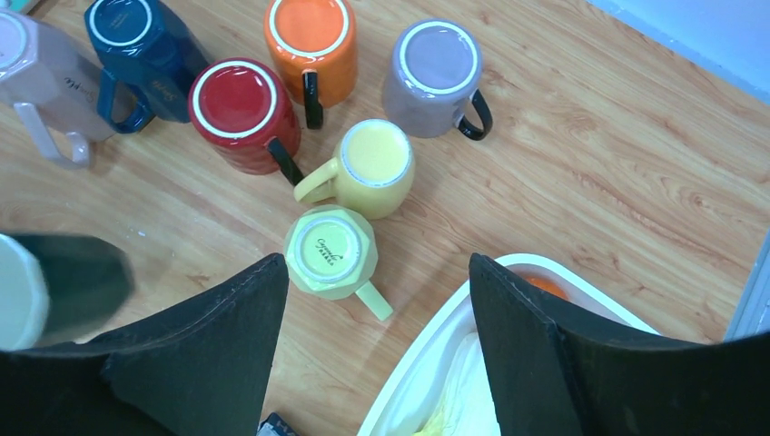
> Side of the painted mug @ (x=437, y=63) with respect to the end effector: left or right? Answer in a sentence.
The painted mug @ (x=437, y=63) is positioned to the gripper's right.
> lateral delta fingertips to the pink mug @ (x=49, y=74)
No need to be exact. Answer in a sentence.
The lateral move that lines the hand up with the pink mug @ (x=49, y=74) is 26 centimetres to the left.
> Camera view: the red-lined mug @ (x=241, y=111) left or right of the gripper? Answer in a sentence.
In this image, the red-lined mug @ (x=241, y=111) sits on the gripper's left.
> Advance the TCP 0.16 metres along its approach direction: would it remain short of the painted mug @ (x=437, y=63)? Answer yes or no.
Yes
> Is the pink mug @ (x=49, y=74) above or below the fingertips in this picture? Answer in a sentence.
In the picture, the pink mug @ (x=49, y=74) is above the fingertips.
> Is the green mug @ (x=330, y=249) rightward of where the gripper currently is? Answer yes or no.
No
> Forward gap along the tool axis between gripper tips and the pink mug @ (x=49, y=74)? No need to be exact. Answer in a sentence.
In the pointing direction, the distance still to close between the jaws and the pink mug @ (x=49, y=74) is 20 centimetres.
